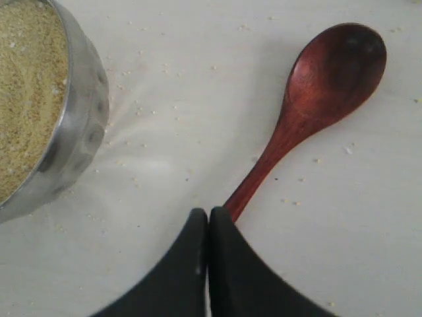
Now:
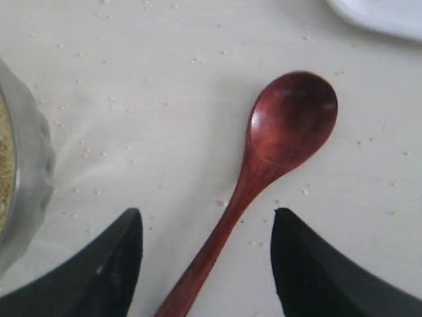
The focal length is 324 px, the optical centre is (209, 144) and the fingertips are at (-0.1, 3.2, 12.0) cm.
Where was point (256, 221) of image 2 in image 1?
[291, 179]
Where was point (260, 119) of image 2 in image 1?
[301, 75]
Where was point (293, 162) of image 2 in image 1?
[333, 116]
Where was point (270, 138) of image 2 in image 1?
[310, 93]
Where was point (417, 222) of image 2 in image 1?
out of view
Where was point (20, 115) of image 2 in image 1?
[78, 55]
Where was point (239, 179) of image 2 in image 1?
[274, 133]
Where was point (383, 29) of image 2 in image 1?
out of view
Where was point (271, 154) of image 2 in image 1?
[310, 109]
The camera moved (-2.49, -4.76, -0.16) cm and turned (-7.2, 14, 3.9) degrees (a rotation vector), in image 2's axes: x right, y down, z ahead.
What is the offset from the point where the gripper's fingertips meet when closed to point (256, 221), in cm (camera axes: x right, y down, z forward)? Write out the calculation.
In image 1: (291, 179)
Lens distortion: small
Corrected for the turn = (291, 179) rotated by (7.2, -14, -3.9) degrees = (211, 135)
Parallax in y = 135 - 221 = -86 px
Pixels from centre = 135 - 144 = -9 px
Depth = (focal length × move down - pixels from centre × move ahead) / parallax = (324 × (-4.76) - (-9) × (-0.16)) / (-86) = (-1542.24 - 1.44) / (-86) = -1543.68 / (-86) = 17.9 cm
Right of the camera = (x - centre x) × depth / focal length = (256 - 209) × 17.9 / 324 = 2.6 cm
Down from the camera = (y - centre y) × depth / focal length = (221 - 144) × 17.9 / 324 = 4.3 cm
From the fingertips = (right, down, depth) - fingertips = (2.6, 4.3, 17.9) - (-0.1, 3.2, 12.0) = (2.7, 1.1, 5.9) cm
Would the fingertips close on that exact spot? no
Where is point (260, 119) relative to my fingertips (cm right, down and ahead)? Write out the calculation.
In image 1: (301, 75)
Lens distortion: small
Corrected for the turn = (301, 75) rotated by (7.2, -14, -3.9) degrees = (215, 31)
Parallax in y = 31 - 119 = -88 px
Pixels from centre = 31 - 144 = -113 px
Depth = (focal length × move down - pixels from centre × move ahead) / parallax = (324 × (-4.76) - (-113) × (-0.16)) / (-88) = (-1542.24 - 18.08) / (-88) = -1560.32 / (-88) = 17.7 cm
Right of the camera = (x - centre x) × depth / focal length = (260 - 209) × 17.7 / 324 = 2.8 cm
Down from the camera = (y - centre y) × depth / focal length = (119 - 144) × 17.7 / 324 = -1.4 cm
From the fingertips = (right, down, depth) - fingertips = (2.8, -1.4, 17.7) - (-0.1, 3.2, 12.0) = (2.9, -4.6, 5.7) cm
Would the fingertips close on that exact spot? no
